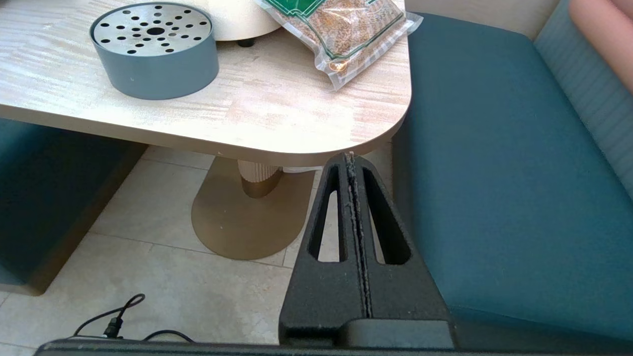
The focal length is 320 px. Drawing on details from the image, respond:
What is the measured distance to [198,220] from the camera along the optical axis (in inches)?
41.51

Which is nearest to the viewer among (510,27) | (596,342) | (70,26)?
(70,26)

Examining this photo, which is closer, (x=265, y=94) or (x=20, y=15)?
(x=265, y=94)

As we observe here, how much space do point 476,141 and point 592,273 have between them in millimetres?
371

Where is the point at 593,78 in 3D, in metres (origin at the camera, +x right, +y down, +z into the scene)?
(0.869, -0.313, 0.990)

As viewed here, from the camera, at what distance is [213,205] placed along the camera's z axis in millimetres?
1096

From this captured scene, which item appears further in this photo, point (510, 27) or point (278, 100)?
point (510, 27)

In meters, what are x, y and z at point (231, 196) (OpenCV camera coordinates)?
(-0.301, 0.066, 1.127)

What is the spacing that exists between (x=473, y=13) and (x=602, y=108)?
2.012 feet

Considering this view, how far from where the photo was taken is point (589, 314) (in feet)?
1.852

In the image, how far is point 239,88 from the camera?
36.6 centimetres

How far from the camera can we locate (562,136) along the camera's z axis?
86.5 cm

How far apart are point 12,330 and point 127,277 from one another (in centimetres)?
27.6

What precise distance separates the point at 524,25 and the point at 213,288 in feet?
4.973

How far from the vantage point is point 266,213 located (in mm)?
1097

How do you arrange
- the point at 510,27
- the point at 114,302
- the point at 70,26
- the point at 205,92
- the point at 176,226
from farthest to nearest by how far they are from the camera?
1. the point at 510,27
2. the point at 176,226
3. the point at 114,302
4. the point at 70,26
5. the point at 205,92

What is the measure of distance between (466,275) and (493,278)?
0.051 metres

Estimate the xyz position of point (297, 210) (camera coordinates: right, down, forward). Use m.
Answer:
(-0.068, 0.113, 1.118)

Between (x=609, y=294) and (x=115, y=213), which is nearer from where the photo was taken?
(x=609, y=294)

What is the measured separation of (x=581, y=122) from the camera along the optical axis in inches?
38.05

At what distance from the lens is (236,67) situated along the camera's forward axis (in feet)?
1.287

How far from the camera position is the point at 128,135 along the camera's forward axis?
31.7 centimetres

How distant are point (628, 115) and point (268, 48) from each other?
1.024 meters
